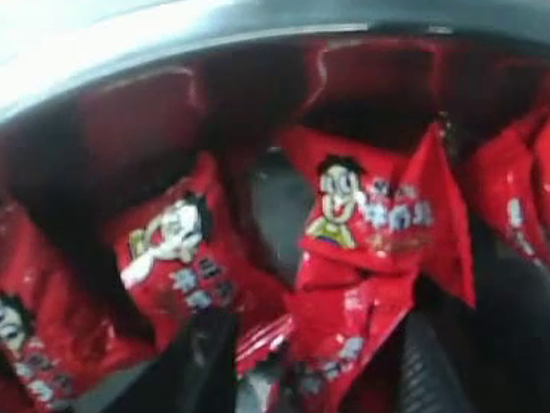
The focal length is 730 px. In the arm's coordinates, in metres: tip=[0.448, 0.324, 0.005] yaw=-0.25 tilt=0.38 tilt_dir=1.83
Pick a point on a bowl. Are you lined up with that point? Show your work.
Bowl: pixel (299, 6)
Where the gripper would land: (320, 356)
Error right in the image ≈ 0.000 m
Error up in the image ≈ 0.053 m
Image right, in the arm's axes = (cos(yaw), sin(yaw)) = (cos(-0.25), sin(-0.25)) = (0.969, -0.247)
Image up, in the arm's axes = (-sin(yaw), cos(yaw)) = (0.247, 0.969)
Move = error right × image right + error up × image up = 0.000 × (0.969, -0.247) + 0.053 × (0.247, 0.969) = (0.013, 0.051) m
Target = tip + move = (0.448, 0.324) + (0.013, 0.051) = (0.461, 0.375) m
Distance to move = √(0.013² + 0.051²) = 0.053 m
Lined up (within 0.02 m)? 0.053 ≥ 0.02, so no
